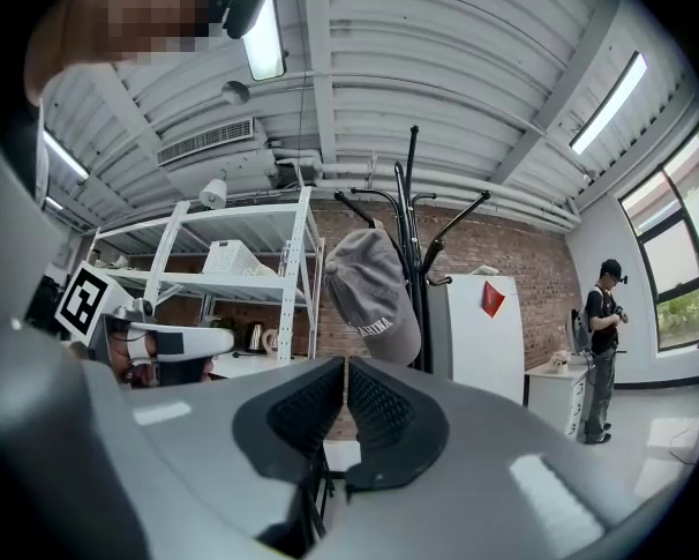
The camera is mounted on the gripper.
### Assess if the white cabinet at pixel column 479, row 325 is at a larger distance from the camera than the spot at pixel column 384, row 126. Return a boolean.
false

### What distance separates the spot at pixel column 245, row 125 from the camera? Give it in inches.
Somewhere near 37.3 in.

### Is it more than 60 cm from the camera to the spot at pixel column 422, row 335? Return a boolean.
false

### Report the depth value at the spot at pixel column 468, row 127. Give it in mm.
That's 1065 mm.

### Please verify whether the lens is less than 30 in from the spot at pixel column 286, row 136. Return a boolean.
false

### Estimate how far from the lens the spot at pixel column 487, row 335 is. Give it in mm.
Approximately 740 mm.

